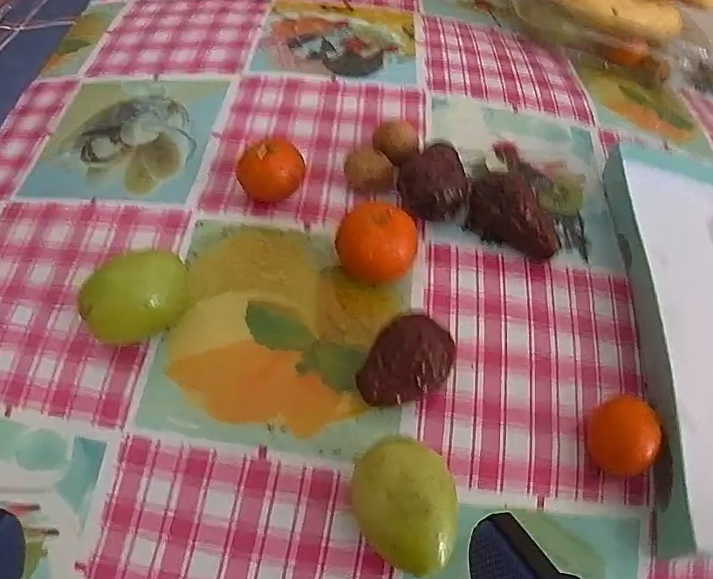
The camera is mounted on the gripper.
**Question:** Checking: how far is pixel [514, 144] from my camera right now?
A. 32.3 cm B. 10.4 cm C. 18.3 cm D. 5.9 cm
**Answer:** A.

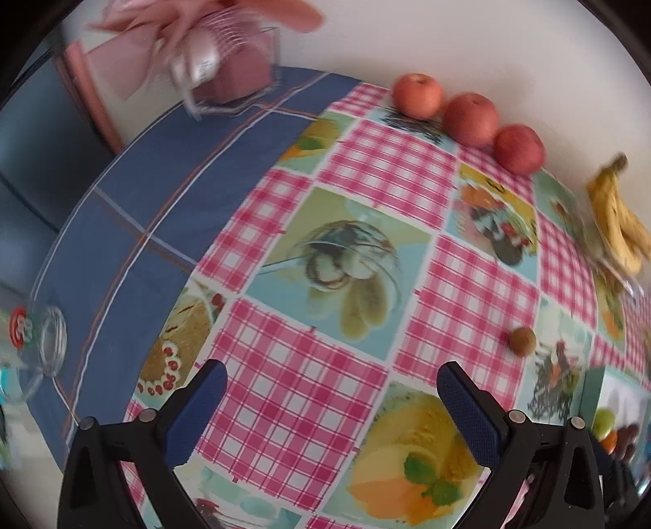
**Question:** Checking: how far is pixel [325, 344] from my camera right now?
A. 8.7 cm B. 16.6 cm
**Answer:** B.

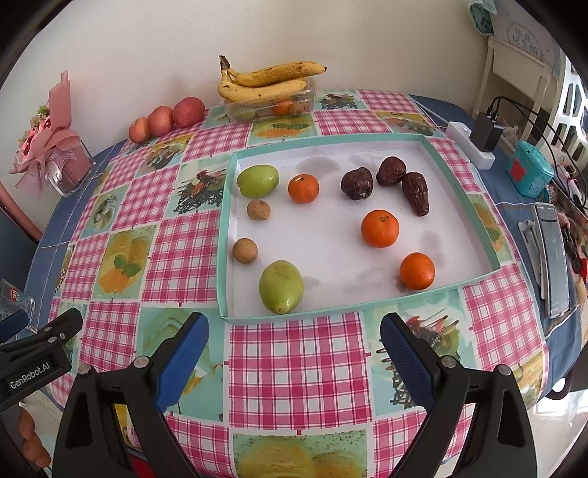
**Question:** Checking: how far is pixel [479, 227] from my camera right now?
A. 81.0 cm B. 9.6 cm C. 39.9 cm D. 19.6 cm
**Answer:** D.

